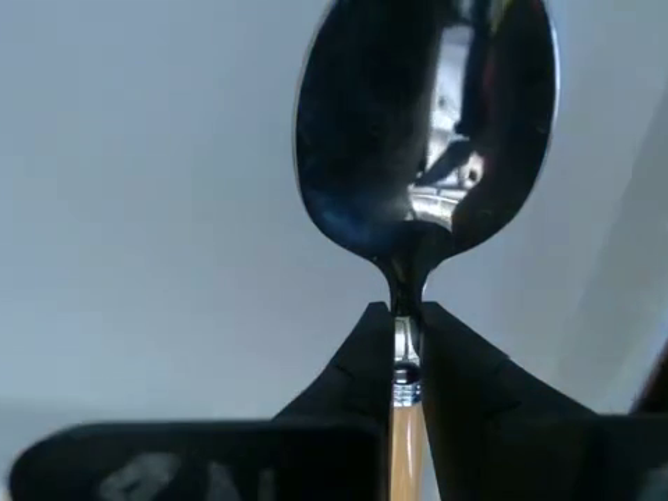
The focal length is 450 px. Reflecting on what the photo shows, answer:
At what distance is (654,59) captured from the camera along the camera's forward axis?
0.132m

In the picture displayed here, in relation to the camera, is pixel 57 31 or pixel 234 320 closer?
pixel 57 31

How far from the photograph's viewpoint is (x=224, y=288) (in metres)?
0.174

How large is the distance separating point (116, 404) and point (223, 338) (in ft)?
0.216

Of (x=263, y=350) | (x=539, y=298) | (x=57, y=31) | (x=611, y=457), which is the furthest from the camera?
(x=263, y=350)

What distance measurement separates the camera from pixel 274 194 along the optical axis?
155 millimetres

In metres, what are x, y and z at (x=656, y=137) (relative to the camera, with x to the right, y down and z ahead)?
(0.107, -0.038, 0.142)

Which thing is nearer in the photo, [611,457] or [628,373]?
[611,457]

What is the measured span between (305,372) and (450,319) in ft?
0.363

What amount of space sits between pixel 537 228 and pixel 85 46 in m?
0.156

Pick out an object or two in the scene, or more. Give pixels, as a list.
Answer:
- spoon (427,132)

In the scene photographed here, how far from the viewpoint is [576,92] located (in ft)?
0.446

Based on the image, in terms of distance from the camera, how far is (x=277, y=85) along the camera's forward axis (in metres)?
0.139

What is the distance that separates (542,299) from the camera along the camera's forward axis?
0.166 m

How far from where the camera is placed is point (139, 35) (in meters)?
0.137

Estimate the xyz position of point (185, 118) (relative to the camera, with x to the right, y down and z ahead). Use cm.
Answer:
(-4.7, -4.2, 14.6)

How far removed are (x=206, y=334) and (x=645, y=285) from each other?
6.80 inches

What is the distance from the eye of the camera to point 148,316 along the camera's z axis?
0.604 feet
